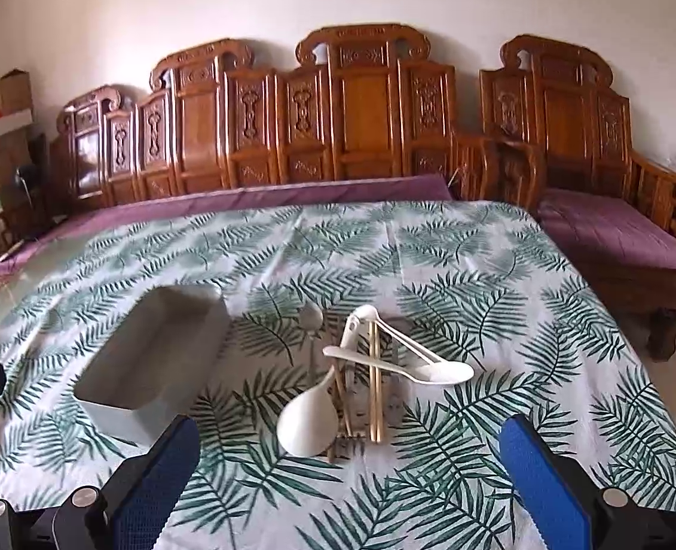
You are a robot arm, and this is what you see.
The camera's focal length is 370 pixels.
<question>how far away is the metal spoon at x=310, y=321 from the camera in this shot
Use a full sentence.</question>
<answer>From the viewpoint of this photo, the metal spoon at x=310, y=321 is 44.0 centimeters away.</answer>
<question>What depth would a depth sensor at the camera report for the smaller white spoon at x=412, y=371? Use a full sentence.</question>
<answer>Seen from the camera, the smaller white spoon at x=412, y=371 lies at a depth of 36.4 centimeters.</answer>
<question>what depth is the metal fork at x=346, y=434 at
Use a full sentence.</question>
<answer>The metal fork at x=346, y=434 has a depth from the camera of 30.4 centimeters.</answer>
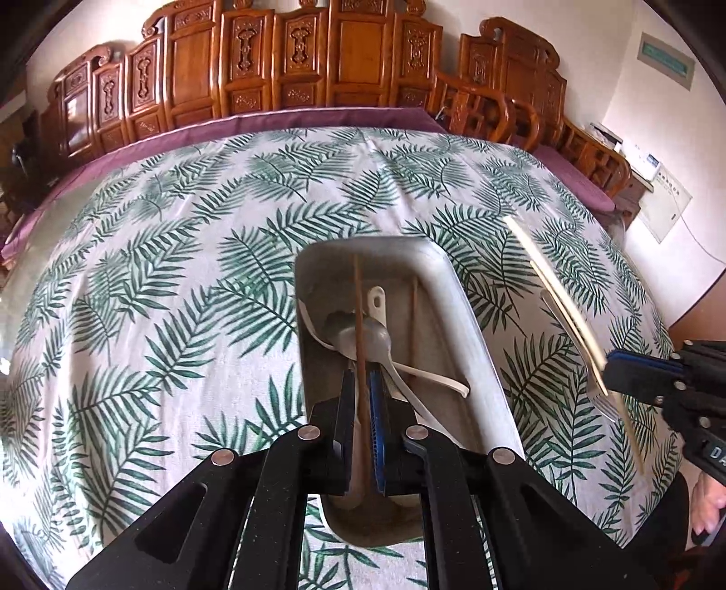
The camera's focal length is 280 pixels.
<question>how far away is the brown chopstick at x=413, y=318 from the camera in this shot
Use a full sentence.</question>
<answer>From the viewpoint of this photo, the brown chopstick at x=413, y=318 is 24.2 centimeters away.</answer>
<question>What depth would a depth sensor at the camera report for the grey metal tray at x=458, y=318? Use a full sentence.</question>
<answer>Seen from the camera, the grey metal tray at x=458, y=318 lies at a depth of 20.5 centimeters.</answer>
<question>what depth is the point at x=482, y=167 at
Use a full sentence.</question>
<answer>The point at x=482, y=167 has a depth from the camera of 46.0 centimeters.</answer>
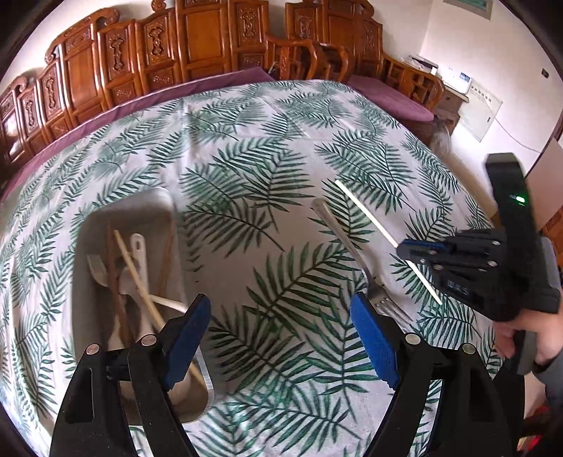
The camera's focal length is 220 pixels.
<question>how far away is the chopstick at x=366, y=211 from the camera in this shot
Use a full sentence.</question>
<answer>From the viewpoint of this photo, the chopstick at x=366, y=211 is 25.9 centimeters away.</answer>
<question>What depth would a depth sensor at the camera report for the point at x=324, y=282? Use a full sentence.</question>
<answer>Seen from the camera, the point at x=324, y=282 lies at a depth of 20.7 centimeters.</answer>
<question>what depth is the point at x=321, y=122 at
Use a full sentence.</question>
<answer>The point at x=321, y=122 has a depth from the camera of 37.8 centimeters.</answer>
